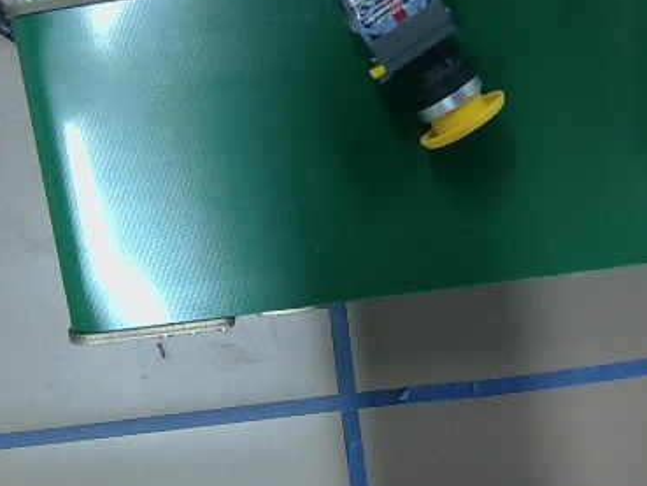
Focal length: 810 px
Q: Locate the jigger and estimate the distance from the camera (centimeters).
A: The camera can't see the jigger from here.
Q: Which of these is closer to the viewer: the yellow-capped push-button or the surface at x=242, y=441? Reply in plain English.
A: the yellow-capped push-button
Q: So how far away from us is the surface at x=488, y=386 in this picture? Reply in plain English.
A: It's about 47 cm away.
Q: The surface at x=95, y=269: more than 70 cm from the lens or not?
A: No
